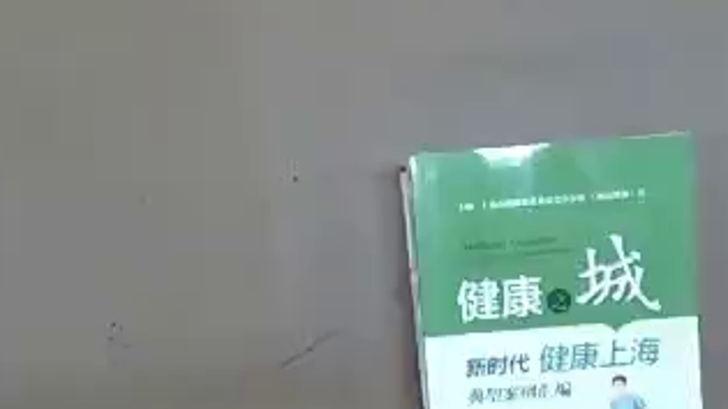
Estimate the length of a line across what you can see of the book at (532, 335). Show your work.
True span ~ 17.5 cm
Opposite edges: (419, 343), (698, 325)
Apparent span = sqrt((698 - 419)**2 + (343 - 325)**2) = 280 px
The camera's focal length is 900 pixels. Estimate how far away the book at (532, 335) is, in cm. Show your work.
Depth = focal length * true span / apparent span = 900 * 17.5 / 280 = 56.2 cm
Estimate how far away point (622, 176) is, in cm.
54.8
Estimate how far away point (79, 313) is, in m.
0.60
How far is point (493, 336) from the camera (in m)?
0.56
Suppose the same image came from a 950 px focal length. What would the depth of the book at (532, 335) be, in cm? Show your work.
Depth = focal length * true span / apparent span = 950 * 17.5 / 280 = 59.4 cm
